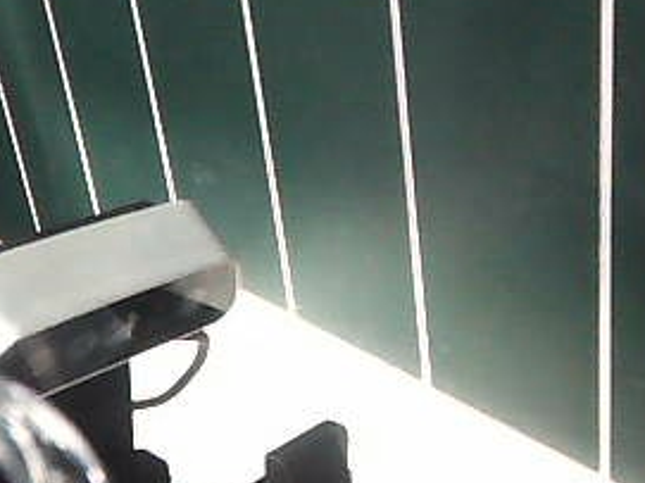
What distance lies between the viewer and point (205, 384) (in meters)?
0.550

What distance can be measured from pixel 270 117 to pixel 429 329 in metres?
0.106

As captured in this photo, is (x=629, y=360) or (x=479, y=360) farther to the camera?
(x=479, y=360)

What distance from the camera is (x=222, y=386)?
54.3 centimetres

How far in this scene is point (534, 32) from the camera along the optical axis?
324 millimetres

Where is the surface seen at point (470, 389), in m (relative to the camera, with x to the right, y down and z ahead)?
(0.055, 0.056, 0.418)

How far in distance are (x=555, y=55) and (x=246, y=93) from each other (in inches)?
6.14

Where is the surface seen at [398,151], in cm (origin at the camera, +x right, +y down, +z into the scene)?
(2.7, -3.3, 39.0)

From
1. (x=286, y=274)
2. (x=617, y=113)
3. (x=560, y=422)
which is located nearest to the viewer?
(x=617, y=113)

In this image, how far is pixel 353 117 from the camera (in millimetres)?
400

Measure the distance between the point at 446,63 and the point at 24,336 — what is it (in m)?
0.194

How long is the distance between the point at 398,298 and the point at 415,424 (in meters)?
0.056

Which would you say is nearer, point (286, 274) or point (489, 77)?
point (489, 77)

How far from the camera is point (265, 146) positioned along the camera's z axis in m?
0.447

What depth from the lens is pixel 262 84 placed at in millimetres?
432

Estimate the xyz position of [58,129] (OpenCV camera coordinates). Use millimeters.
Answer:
(-144, -61, 581)

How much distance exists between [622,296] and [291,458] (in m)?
0.124

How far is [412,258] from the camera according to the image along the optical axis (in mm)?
410

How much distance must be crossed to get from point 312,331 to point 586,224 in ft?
0.561

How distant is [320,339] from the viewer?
1.570 ft

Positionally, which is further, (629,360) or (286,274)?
(286,274)

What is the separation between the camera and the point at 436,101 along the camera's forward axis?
1.197ft

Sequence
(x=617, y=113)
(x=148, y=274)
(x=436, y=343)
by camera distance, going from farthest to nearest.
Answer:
(x=436, y=343)
(x=617, y=113)
(x=148, y=274)
